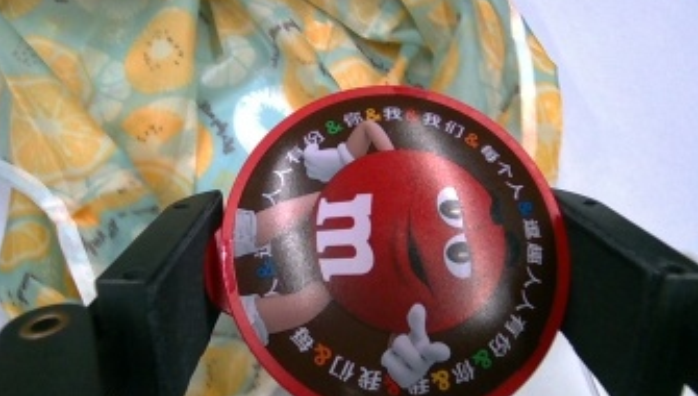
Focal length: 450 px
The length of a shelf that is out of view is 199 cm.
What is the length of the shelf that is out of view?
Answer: The shelf is 199 cm long.
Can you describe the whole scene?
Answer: Two black gripper jaws reach in from the left and right and hold a round tin with a red cartoon candy character and a ring of Chinese characters on its dark face. Behind it lies a crinkled light blue-green cloth or bag printed with orange and yellow fruit slices, with white straps or trim. The surface beneath is plain and whitish.
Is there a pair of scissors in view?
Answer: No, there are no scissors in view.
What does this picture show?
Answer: A black gripper holds a round, red-rimmed tin decorated with a red M&M's character, above a fruit-patterned cloth or bag on a white surface.
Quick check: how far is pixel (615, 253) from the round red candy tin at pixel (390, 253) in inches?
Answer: about 1.4 inches
